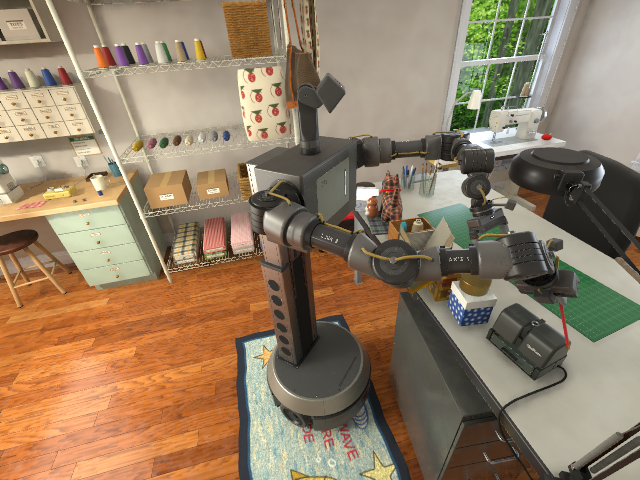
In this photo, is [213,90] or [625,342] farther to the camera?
[213,90]

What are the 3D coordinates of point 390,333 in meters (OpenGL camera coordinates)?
(0.468, -0.620, -2.045)

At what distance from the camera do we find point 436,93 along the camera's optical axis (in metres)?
2.90

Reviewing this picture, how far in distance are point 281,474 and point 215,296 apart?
135.6cm

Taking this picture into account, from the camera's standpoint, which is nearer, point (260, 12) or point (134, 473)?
point (134, 473)

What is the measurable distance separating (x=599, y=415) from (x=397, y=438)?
3.127 feet

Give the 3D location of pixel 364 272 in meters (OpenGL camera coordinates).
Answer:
(0.101, -0.074, -0.698)

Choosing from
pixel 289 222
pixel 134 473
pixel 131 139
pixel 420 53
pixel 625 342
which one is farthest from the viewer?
pixel 420 53

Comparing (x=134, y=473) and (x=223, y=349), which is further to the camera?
(x=223, y=349)

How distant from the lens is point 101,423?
1663 mm

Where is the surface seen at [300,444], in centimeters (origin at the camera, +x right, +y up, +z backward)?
(-9.6, -100.8, -152.0)

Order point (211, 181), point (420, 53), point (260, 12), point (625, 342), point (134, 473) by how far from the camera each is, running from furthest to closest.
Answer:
point (420, 53), point (211, 181), point (260, 12), point (134, 473), point (625, 342)

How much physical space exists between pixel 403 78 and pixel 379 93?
246 millimetres

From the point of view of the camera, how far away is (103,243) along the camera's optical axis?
7.533 feet

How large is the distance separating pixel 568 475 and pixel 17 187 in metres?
3.26

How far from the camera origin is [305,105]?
2.948ft

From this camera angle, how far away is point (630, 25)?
8.335 ft

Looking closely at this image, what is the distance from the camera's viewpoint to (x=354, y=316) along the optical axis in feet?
7.16

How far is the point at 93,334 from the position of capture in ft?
7.14

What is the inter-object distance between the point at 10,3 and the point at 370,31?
7.924 ft

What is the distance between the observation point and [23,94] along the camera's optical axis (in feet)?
6.63

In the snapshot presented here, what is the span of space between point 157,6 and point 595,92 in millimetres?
3767

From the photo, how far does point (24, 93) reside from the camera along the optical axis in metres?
2.02
